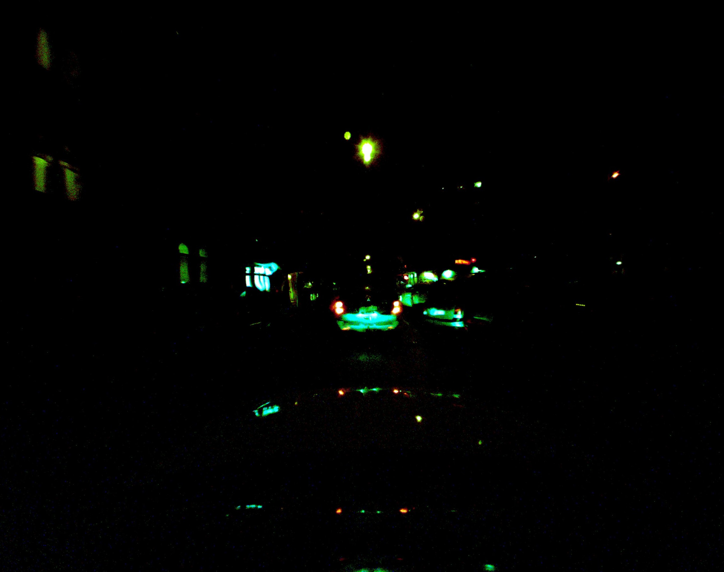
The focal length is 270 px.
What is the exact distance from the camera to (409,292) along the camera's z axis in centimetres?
1658

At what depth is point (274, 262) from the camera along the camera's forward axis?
2312cm

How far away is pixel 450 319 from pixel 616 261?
11963 millimetres

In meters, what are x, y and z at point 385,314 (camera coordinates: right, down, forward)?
(0.51, 0.84, 7.56)

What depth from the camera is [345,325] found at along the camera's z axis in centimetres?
751

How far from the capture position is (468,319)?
5928mm

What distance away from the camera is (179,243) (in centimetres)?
1156

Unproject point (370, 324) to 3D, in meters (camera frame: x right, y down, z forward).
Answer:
(0.09, 1.09, 7.51)

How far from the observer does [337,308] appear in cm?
769

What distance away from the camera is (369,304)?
24.9ft

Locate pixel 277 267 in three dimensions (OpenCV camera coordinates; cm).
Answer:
(-700, -128, 2113)

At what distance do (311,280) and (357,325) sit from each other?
152ft

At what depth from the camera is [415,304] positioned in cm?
1389

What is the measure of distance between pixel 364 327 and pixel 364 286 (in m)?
1.13

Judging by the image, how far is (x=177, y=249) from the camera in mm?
11455
